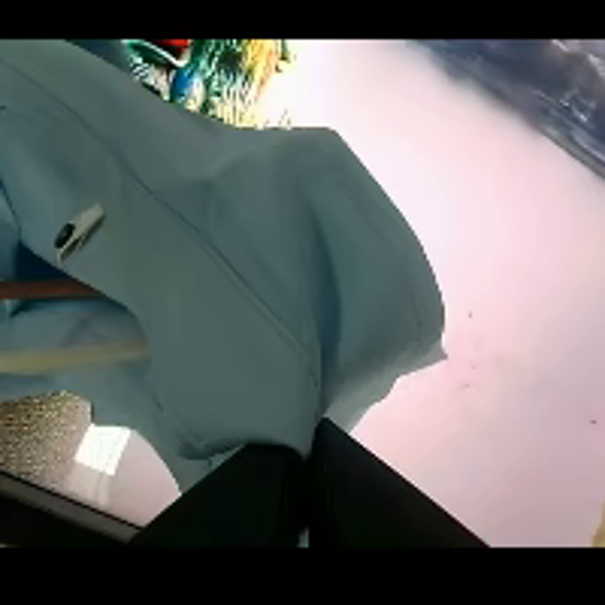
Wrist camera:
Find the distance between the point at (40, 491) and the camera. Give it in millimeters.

455 mm

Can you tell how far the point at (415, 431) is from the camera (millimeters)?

523 mm

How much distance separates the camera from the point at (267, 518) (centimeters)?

11.6 cm

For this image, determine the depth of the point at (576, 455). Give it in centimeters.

55.9 cm

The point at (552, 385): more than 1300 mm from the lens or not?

nope

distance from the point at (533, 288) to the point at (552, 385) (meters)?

0.078 m

